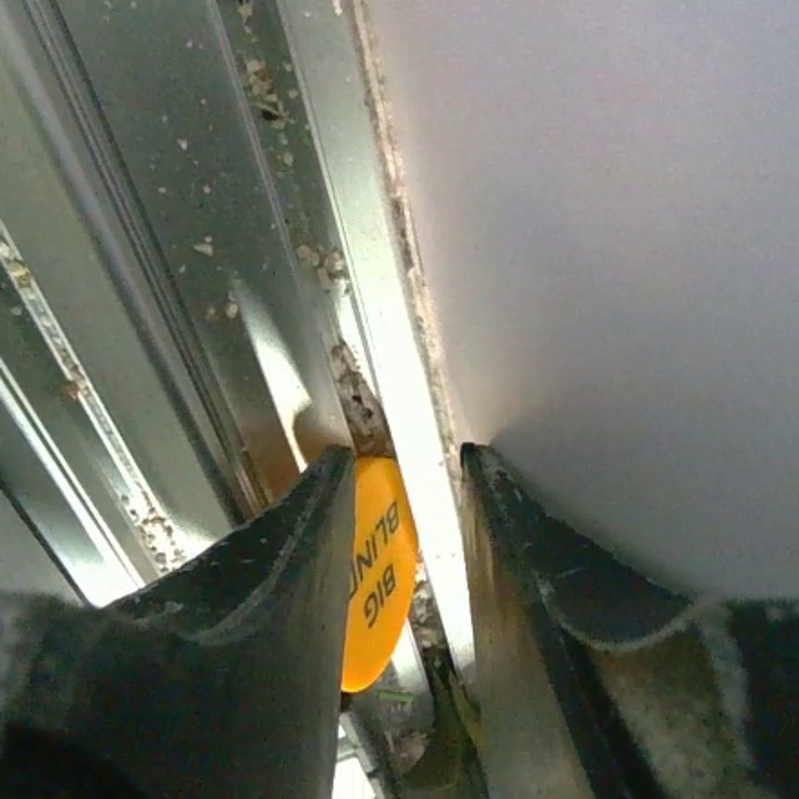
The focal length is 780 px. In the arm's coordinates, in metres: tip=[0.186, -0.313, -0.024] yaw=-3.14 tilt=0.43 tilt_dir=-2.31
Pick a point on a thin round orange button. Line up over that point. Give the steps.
Thin round orange button: pixel (383, 558)
Where the gripper would land: (382, 407)
Gap right in the image ≈ -0.004 m
Gap up in the image ≈ -0.028 m
Image right, in the arm's axes = (cos(yaw), sin(yaw)) = (cos(-3.14), sin(-3.14)) = (-1.000, -0.002)
Image up, in the arm's axes = (-sin(yaw), cos(yaw)) = (0.002, -1.000)
Move = gap right * image right + gap up * image up = -0.004 * (-1.000, -0.002) + (-0.028) * (0.002, -1.000) = (0.004, 0.028) m
New position = tip + move = (0.186, -0.313) + (0.004, 0.028) = (0.190, -0.285) m
Length of the move = sqrt(0.004^2 + 0.028^2) = 0.028 m
Lined up before moving (within 0.02 m)? 0.028 >= 0.02, so no
